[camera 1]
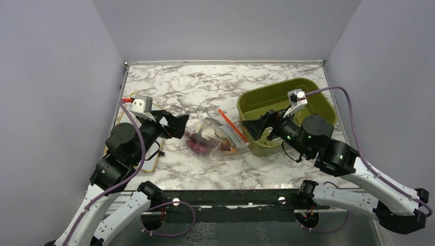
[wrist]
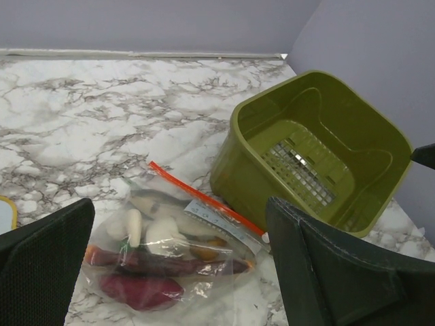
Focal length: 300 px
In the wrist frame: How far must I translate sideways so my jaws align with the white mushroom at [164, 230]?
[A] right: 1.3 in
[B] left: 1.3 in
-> [B]
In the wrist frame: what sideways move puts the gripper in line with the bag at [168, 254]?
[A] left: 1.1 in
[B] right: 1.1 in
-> [A]
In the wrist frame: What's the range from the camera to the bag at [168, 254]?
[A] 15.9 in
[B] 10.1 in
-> [A]
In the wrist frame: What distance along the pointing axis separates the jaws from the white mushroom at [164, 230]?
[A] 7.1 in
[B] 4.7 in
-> [B]
